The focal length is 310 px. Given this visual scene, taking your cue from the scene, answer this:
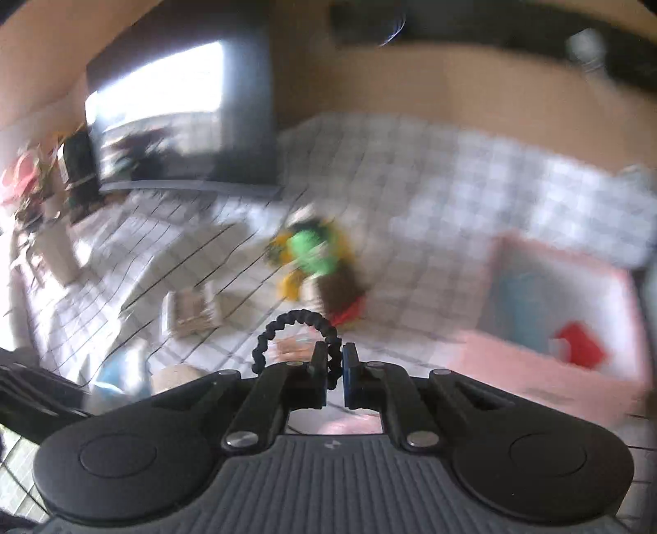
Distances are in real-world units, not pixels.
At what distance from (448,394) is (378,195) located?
38.9 centimetres

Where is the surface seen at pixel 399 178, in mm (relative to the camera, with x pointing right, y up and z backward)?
(93, 151, -419)

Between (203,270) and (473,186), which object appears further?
(203,270)

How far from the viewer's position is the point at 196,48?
0.361 meters

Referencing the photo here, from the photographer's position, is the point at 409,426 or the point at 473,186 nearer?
the point at 409,426

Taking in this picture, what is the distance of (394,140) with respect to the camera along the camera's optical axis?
0.415 metres

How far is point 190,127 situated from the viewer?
0.443 m

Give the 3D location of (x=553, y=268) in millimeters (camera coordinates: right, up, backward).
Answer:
(274, 19, -313)

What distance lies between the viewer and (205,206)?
1.863ft

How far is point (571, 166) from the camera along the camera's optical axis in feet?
0.929

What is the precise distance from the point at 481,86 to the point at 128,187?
2.438 ft

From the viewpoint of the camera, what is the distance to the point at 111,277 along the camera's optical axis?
16.37 inches

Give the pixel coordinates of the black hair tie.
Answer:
[299, 344]

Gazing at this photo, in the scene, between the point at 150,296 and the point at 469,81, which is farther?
the point at 150,296

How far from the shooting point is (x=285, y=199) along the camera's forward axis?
49.2 centimetres

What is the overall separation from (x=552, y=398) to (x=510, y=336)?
90 mm

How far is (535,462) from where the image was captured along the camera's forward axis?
4.5 cm

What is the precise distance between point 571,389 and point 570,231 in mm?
223

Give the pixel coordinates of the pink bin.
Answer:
(546,353)
